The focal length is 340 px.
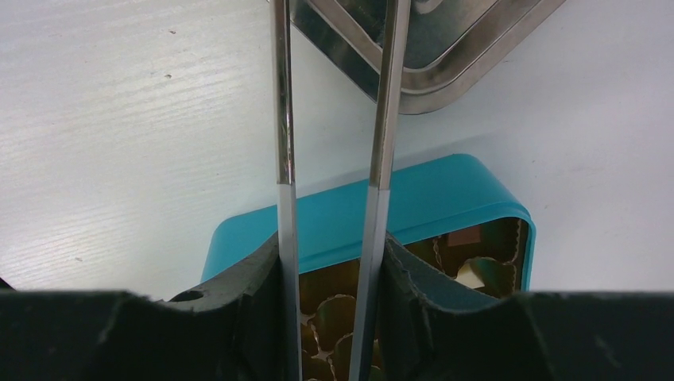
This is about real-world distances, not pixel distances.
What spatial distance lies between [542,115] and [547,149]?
26mm

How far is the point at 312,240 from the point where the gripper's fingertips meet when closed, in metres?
0.033

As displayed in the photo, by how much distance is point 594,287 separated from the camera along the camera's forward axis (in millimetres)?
307

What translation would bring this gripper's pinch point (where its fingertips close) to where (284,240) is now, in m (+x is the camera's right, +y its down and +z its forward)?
(-0.014, -0.002, -0.045)

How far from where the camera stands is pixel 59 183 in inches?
7.50

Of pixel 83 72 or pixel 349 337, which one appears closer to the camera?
pixel 83 72

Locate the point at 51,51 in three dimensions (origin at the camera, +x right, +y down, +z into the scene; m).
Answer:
(-0.129, -0.063, 0.154)

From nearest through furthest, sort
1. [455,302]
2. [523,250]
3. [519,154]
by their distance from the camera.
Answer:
[455,302], [523,250], [519,154]

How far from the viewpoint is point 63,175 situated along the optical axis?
188mm

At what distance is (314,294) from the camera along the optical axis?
0.673ft

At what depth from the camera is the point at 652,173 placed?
238 mm

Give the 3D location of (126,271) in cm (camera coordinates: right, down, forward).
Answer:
(-14.2, 5.5, 23.2)

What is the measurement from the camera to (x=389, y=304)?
9.0cm

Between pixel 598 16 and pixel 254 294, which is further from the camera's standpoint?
pixel 598 16

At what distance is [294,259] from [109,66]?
0.135m

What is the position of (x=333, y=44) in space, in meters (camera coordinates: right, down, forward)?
(-0.001, -0.068, 0.159)

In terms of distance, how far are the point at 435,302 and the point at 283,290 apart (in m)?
0.052

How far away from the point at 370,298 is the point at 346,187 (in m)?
0.111

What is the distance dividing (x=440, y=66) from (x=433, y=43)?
0.040 feet

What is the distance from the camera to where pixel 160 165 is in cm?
19.2

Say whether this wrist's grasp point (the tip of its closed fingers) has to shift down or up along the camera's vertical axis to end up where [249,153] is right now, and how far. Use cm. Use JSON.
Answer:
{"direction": "up", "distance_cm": 3.8}

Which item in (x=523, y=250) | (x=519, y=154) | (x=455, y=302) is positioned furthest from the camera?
(x=519, y=154)

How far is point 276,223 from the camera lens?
202 mm

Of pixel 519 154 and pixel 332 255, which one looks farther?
pixel 519 154

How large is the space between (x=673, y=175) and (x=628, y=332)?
0.984 feet

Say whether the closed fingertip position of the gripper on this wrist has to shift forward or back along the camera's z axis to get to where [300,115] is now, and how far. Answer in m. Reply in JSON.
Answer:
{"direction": "forward", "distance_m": 0.036}

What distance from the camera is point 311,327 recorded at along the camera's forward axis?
21.5 centimetres
